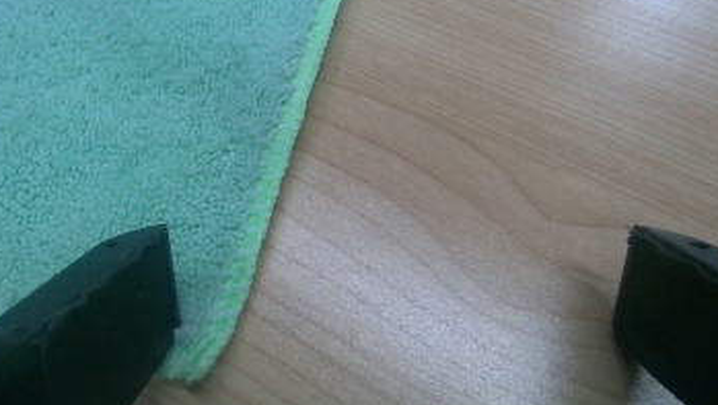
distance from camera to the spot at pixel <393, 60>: 13.1 cm.
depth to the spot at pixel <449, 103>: 12.4 cm.
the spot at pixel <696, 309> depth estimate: 6.7 cm.
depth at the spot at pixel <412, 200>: 11.0 cm.
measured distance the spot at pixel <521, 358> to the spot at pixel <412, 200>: 4.3 cm.
